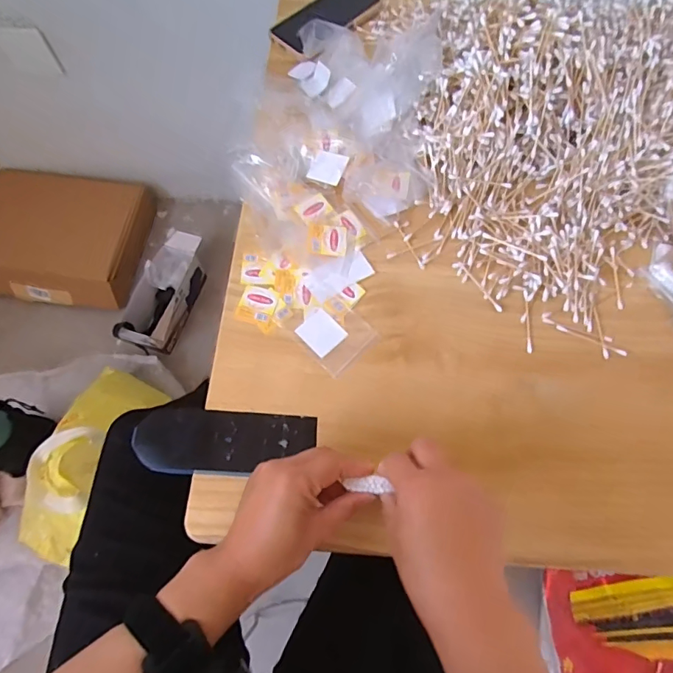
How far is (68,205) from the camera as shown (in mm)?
1205

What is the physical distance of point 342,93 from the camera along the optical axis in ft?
1.971

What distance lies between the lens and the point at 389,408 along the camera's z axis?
1.517ft

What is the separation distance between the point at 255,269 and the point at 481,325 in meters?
0.253

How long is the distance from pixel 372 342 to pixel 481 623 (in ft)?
0.904

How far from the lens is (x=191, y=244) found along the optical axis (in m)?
1.024

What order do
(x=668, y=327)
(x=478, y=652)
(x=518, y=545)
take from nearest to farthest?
(x=478, y=652)
(x=518, y=545)
(x=668, y=327)

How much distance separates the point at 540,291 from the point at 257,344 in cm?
30.8

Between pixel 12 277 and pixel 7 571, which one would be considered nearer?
pixel 7 571

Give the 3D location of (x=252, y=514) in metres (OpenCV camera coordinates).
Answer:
(-0.059, 0.126, 0.328)

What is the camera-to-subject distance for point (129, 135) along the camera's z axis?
1115 mm

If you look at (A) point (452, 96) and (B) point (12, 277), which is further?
(B) point (12, 277)

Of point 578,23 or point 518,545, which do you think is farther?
point 578,23

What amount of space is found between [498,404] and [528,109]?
326 mm

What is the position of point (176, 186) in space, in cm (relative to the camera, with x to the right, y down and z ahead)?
(-41.7, -39.0, 120.9)

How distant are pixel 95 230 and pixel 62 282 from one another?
16.4cm

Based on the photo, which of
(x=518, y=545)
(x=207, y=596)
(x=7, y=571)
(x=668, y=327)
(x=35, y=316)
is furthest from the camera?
(x=35, y=316)

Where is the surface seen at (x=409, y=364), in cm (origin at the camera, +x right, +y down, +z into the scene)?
(7.5, 2.8, 47.9)

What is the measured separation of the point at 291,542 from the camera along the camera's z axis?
31.7 cm

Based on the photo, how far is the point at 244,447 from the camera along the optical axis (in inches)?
17.47

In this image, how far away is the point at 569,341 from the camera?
1.604ft

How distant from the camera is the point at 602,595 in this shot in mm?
863

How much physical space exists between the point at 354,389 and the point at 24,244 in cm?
109.8
